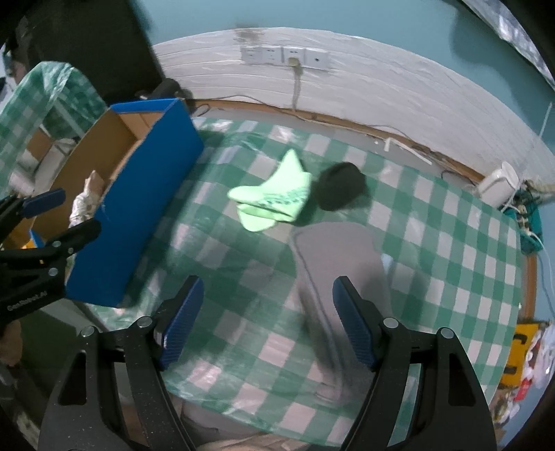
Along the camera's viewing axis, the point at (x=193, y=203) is 290 millimetres out.
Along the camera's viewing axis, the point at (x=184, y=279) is 241 millimetres out.
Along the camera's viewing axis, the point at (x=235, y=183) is 286 millimetres out.
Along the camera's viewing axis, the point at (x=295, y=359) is 207 millimetres out.
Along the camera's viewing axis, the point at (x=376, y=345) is 62 millimetres out.
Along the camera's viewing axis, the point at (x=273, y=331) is 224 millimetres out.
